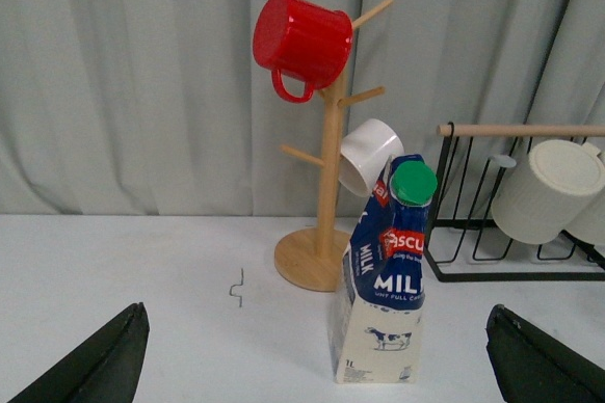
> Does the end effector need a leftward or rightward shift to align with the small white mug at 559,177?
Right.
> Distance of the wooden mug tree at 308,254 from the gripper fingertips? Use mm.
Approx. 429 millimetres.
> vertical gripper-frame offset to the cup at 304,39? Use mm.
Up: 26 millimetres.
> How far ahead of your fingertips is the cup at 304,39, counting only the way the gripper faces? Use mm.
Approx. 304 millimetres.
